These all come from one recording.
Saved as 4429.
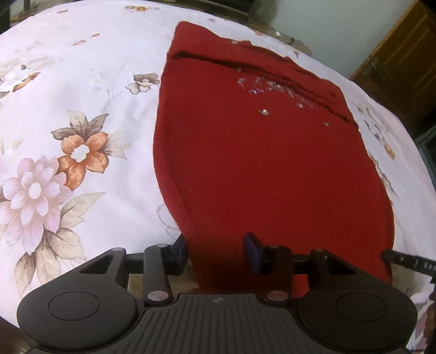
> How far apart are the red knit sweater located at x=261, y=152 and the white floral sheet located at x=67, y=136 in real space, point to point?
202 millimeters
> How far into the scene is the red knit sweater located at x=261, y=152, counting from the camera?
216 millimeters
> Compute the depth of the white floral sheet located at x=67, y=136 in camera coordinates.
152 millimeters
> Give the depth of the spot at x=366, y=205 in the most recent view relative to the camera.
251 millimeters
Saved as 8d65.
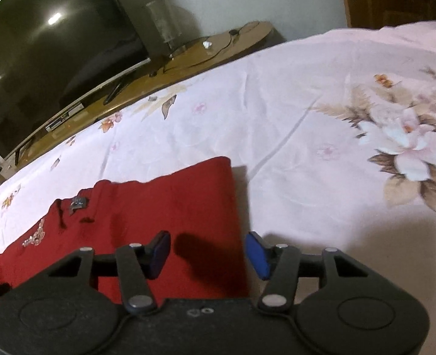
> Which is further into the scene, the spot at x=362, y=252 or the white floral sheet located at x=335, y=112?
The white floral sheet located at x=335, y=112
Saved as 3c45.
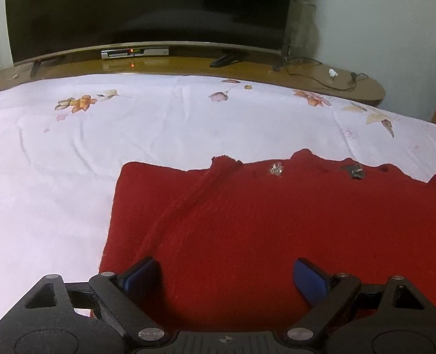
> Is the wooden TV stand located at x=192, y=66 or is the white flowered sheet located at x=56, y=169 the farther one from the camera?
The wooden TV stand
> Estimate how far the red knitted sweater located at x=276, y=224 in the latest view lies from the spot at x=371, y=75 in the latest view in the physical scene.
1211 millimeters
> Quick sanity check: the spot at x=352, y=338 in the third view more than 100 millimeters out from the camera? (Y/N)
N
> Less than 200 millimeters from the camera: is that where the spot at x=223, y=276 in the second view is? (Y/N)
Y
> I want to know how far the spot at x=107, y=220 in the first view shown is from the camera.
137 millimeters
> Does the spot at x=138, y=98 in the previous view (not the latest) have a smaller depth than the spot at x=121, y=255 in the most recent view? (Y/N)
N
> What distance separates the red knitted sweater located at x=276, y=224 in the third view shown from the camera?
158 millimeters
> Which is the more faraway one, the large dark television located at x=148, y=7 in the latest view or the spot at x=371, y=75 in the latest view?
The spot at x=371, y=75 in the latest view
